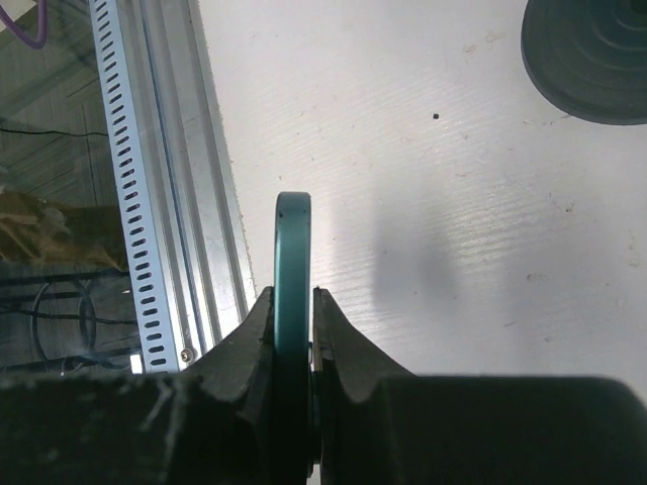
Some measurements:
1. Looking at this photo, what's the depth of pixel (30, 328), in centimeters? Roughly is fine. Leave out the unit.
137
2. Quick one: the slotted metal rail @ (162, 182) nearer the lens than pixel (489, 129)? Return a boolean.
False
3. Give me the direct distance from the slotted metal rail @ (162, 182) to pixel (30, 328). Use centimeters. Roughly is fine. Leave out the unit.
133
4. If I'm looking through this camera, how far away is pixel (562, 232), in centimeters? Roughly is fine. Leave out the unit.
25
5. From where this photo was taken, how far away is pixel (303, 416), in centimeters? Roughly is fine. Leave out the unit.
9
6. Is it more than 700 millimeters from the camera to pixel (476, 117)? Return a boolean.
False
